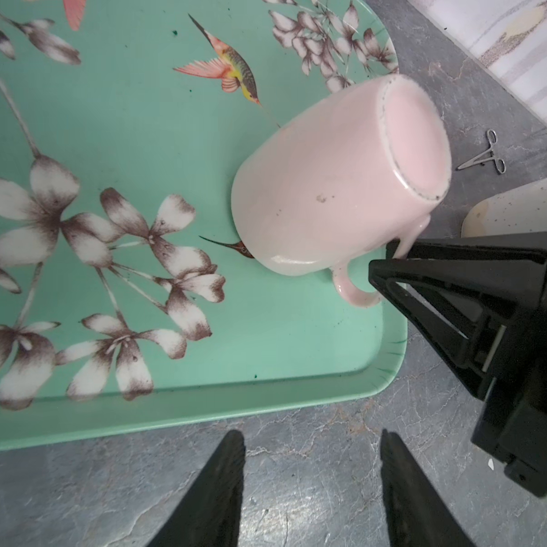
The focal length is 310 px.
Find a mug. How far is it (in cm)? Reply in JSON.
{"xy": [343, 185], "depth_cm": 12.9}
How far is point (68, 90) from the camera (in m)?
0.147
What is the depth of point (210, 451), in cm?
16.7
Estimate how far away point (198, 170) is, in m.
0.179
